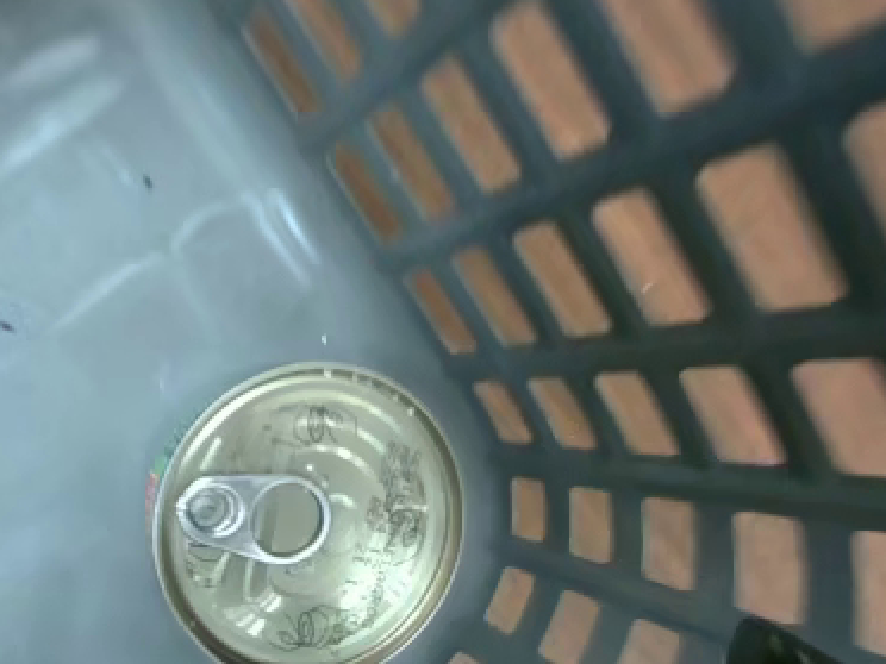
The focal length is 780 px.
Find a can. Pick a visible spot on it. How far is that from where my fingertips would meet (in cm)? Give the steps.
Where the fingertips would meet: pixel (328, 663), depth ~ 9.5 cm
Can: pixel (306, 486), depth ~ 21.1 cm
Ahead = object depth - fingertip depth = 21.1 - 9.5 = 11.6 cm
Right of the fingertips ~ -0.7 cm
Down from the fingertips ~ -0.8 cm
Straight-line distance = sqrt(ahead**2 + right**2 + down**2) = sqrt(11.6**2 + (-0.7)**2 + (-0.8)**2) = 11.6 cm
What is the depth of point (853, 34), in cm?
8.9
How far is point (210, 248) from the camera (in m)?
0.20
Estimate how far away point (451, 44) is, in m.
0.14
